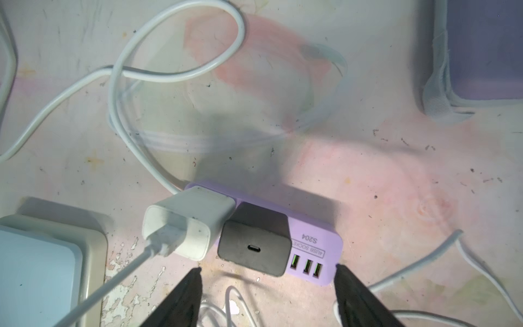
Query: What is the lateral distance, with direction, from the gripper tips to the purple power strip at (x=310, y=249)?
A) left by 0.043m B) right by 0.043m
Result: B)
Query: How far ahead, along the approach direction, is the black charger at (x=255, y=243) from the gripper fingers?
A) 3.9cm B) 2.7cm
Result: B)
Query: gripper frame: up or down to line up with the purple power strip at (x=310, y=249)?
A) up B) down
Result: B)
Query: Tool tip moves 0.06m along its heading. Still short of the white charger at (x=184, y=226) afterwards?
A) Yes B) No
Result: B)
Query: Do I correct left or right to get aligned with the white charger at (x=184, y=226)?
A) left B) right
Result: A)
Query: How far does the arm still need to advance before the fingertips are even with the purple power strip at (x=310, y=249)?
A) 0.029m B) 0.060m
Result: B)
